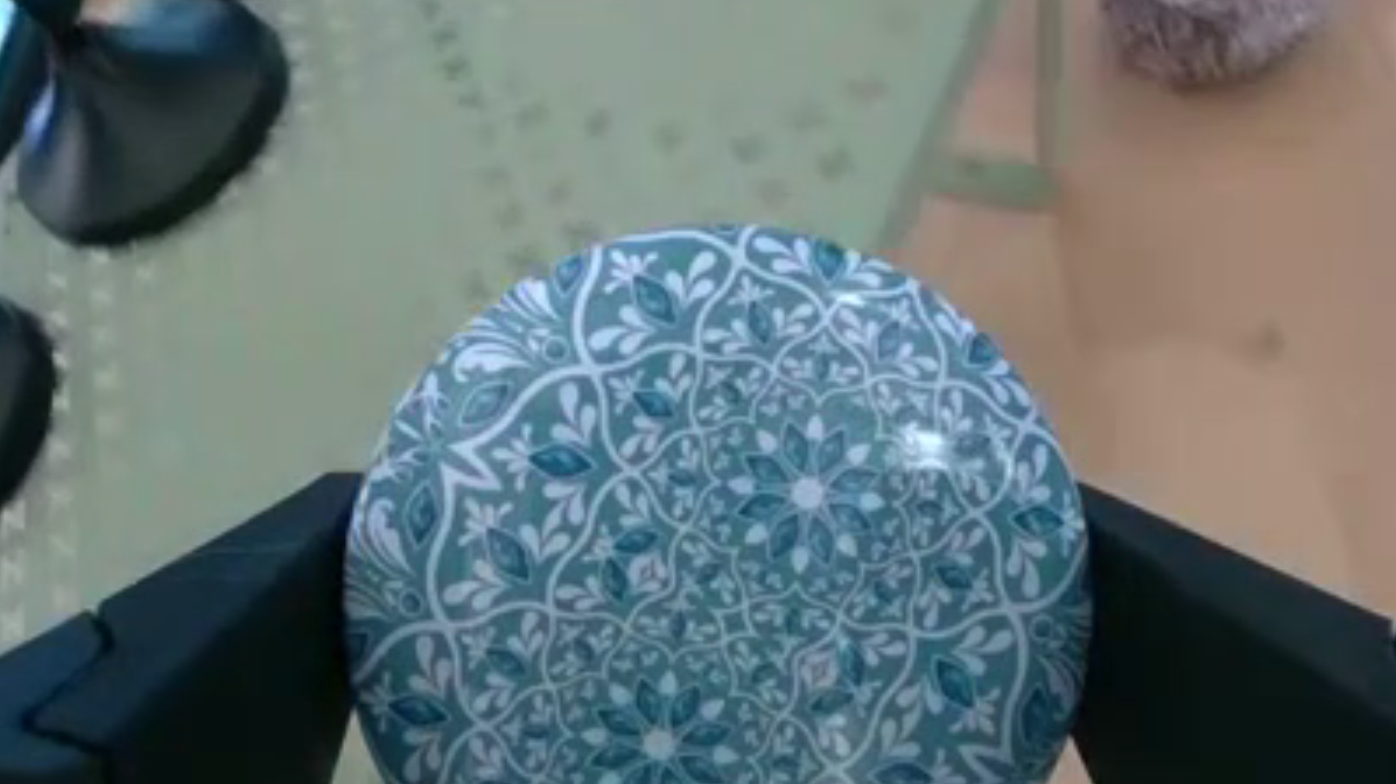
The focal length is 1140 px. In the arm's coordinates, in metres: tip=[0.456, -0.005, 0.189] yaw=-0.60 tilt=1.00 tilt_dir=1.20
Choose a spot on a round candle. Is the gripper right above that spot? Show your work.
Round candle: at (729, 495)
Spot straight below the gripper: (699, 527)
Gap right in the picture: about 0.006 m
Gap up in the picture: about -0.005 m (as if seen from straight overhead; perspective puts the point's pixel above the landing spot)
Picture right, in the arm's axes = (cos(yaw), sin(yaw)) = (cos(-0.60), sin(-0.60)) = (0.825, -0.565)
Picture up, in the arm's axes = (-sin(yaw), cos(yaw)) = (0.565, 0.825)
Move = gap right * picture right + gap up * picture up = 0.006 * (0.825, -0.565) + (-0.005) * (0.565, 0.825) = (0.002, -0.008) m
Target = tip + move = (0.456, -0.005) + (0.002, -0.008) = (0.458, -0.013) m
Distance to move = sqrt(0.002^2 + (-0.008)^2) = 0.008 m
Lined up (within 0.02 m)? 0.008 < 0.02, so yes
